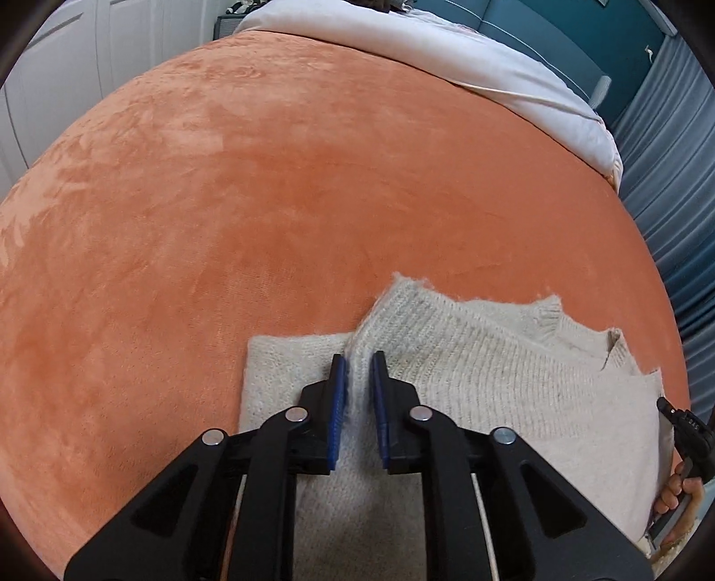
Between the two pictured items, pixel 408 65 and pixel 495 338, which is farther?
pixel 408 65

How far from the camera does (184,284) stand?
0.128 meters

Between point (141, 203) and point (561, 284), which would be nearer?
point (141, 203)

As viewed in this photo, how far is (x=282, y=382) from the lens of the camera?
118 millimetres

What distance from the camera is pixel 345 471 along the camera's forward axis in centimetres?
9.9

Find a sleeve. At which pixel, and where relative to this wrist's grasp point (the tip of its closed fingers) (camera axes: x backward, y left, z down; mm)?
[290,371], offset (8, 31, 3)

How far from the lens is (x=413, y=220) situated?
205 mm

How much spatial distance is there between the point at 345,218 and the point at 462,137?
0.278 meters

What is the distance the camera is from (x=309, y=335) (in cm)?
13.7

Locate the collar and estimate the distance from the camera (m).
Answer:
(547,320), 0.176 m

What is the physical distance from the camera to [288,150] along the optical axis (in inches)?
8.06

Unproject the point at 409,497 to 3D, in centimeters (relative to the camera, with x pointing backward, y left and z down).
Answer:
(-9.6, -2.3, 9.2)

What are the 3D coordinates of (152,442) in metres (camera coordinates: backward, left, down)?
(-0.085, 0.094, 0.070)

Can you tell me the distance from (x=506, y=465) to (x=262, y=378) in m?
0.105

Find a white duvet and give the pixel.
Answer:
(514, 72)

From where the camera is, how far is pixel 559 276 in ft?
0.787

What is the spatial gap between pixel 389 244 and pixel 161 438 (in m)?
0.177

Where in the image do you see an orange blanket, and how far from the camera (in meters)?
[312, 201], 0.183 meters

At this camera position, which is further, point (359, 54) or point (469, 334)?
point (359, 54)

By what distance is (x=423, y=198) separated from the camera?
223mm

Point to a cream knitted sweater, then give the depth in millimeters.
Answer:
[491,385], 142 millimeters
